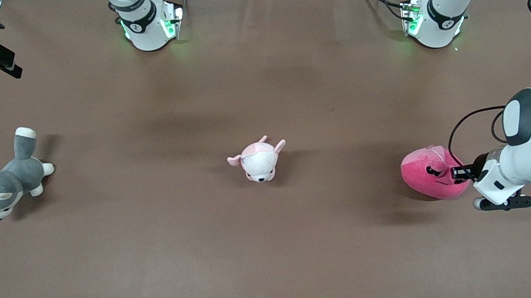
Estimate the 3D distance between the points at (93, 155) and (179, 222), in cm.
37.9
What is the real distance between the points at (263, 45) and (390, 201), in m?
0.713
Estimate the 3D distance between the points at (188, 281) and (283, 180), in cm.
40.7
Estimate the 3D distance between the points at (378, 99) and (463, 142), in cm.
31.0
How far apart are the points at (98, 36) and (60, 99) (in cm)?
28.0
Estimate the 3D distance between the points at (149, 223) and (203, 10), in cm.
82.8
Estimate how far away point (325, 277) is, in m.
1.005
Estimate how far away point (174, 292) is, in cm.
99.7
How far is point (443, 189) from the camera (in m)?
0.967
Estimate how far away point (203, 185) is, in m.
1.107
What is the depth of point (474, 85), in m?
1.219
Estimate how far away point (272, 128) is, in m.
1.176
